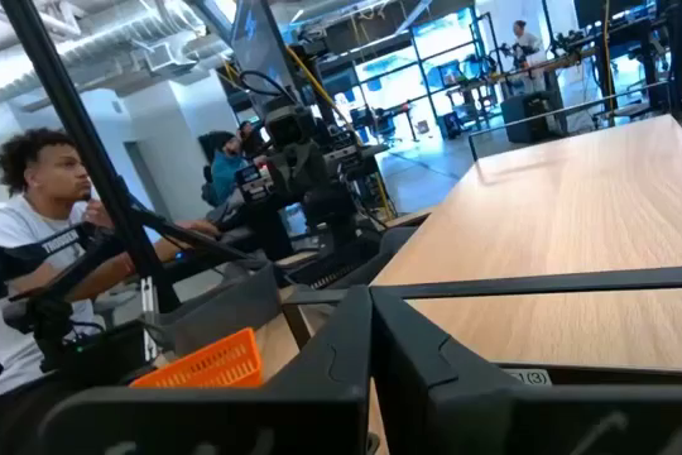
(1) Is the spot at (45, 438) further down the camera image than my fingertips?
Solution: Yes.
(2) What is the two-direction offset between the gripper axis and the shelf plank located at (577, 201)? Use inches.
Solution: It's 7.1 inches to the right and 1.4 inches down.
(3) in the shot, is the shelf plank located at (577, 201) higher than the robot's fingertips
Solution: Yes.
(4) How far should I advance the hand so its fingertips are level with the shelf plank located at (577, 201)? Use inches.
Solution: Around 8.4 inches forward.
